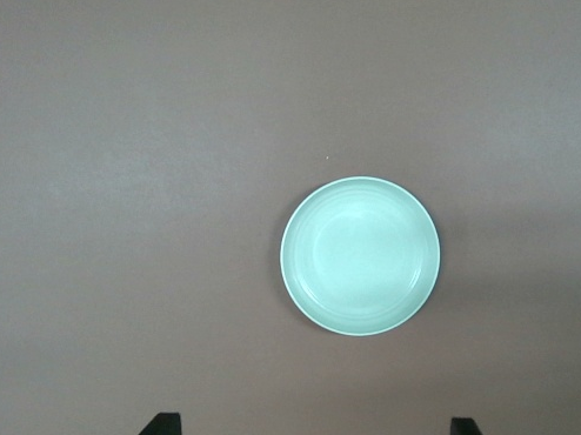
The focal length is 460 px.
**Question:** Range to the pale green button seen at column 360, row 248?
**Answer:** Approximately 20.9 in

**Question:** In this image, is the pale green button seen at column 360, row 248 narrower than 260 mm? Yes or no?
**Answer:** Yes

